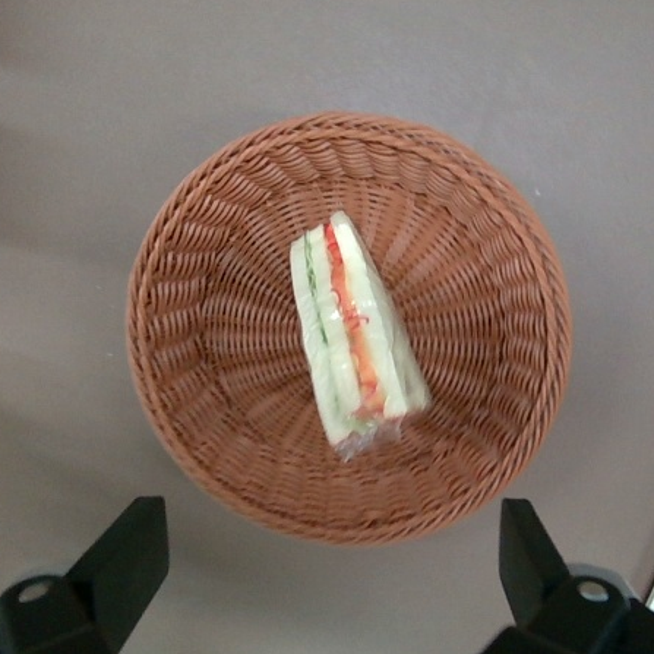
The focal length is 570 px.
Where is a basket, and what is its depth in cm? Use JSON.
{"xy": [202, 407], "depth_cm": 41.4}
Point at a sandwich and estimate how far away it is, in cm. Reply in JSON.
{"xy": [351, 341], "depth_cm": 31.8}
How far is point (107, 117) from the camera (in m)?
0.396
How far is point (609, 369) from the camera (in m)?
0.421
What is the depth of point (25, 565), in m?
0.483
